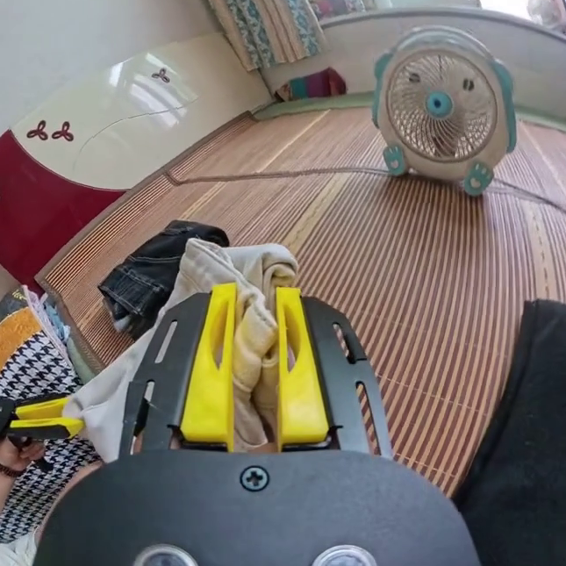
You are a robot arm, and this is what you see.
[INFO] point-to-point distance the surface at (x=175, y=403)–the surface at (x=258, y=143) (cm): 107.4
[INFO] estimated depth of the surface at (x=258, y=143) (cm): 93.6
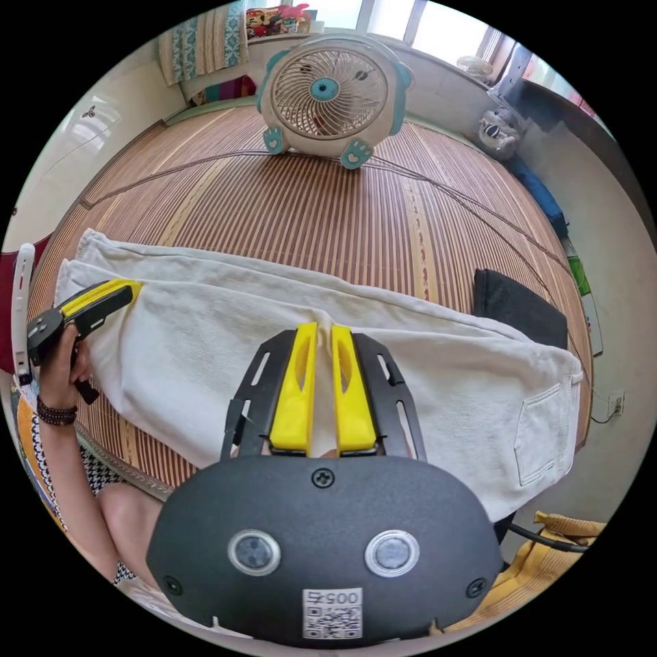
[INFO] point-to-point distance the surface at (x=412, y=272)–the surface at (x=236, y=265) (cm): 24.0
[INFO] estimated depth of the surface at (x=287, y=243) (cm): 25.1
